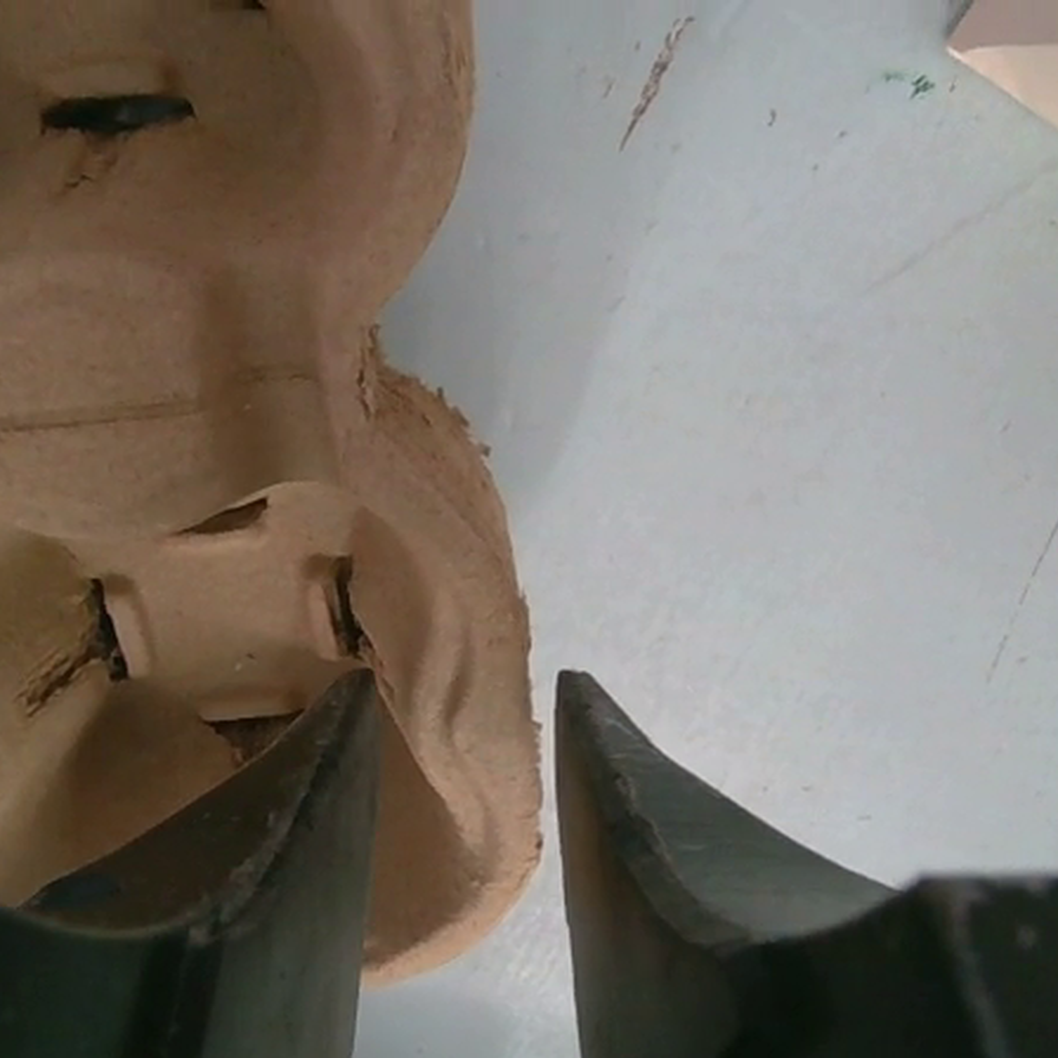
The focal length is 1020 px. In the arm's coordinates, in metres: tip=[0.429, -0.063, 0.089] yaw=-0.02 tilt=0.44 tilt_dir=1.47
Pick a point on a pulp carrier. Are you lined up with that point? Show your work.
Pulp carrier: at (131, 355)
Spot straight below the gripper: (464, 691)
Error right in the picture ≈ -0.038 m
Error up in the picture ≈ 0.052 m
Picture right, in the arm's axes = (cos(yaw), sin(yaw)) = (cos(-0.02), sin(-0.02)) = (1.000, -0.020)
Picture up, in the arm's axes = (-sin(yaw), cos(yaw)) = (0.020, 1.000)
Move = error right · picture right + error up · picture up = -0.038 · (1.000, -0.020) + 0.052 · (0.020, 1.000) = (-0.037, 0.053) m
New position = tip + move = (0.429, -0.063) + (-0.037, 0.053) = (0.392, -0.010) m
Distance to move = √((-0.037)² + 0.053²) = 0.065 m
Lined up (within 0.02 m)? 0.065 ≥ 0.02, so no
